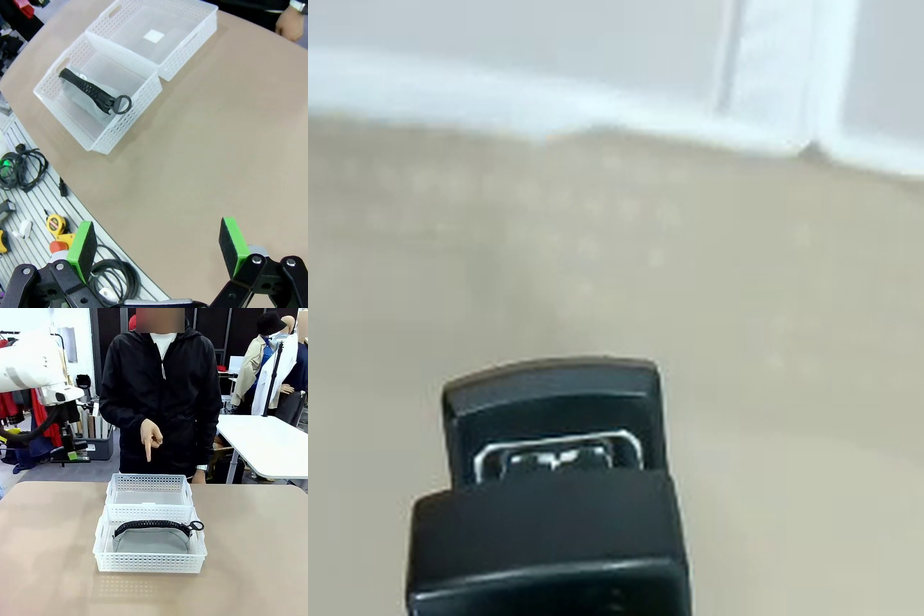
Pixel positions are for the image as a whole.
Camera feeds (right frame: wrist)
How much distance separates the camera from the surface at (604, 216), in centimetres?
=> ~35.0 centimetres
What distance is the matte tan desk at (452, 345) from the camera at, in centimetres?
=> ~34.9 centimetres
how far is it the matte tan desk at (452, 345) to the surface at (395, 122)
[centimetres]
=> ~7.8 centimetres
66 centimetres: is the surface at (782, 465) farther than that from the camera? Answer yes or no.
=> No
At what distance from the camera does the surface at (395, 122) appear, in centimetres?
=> ~33.8 centimetres
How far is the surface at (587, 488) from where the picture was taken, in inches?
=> ~4.7 inches
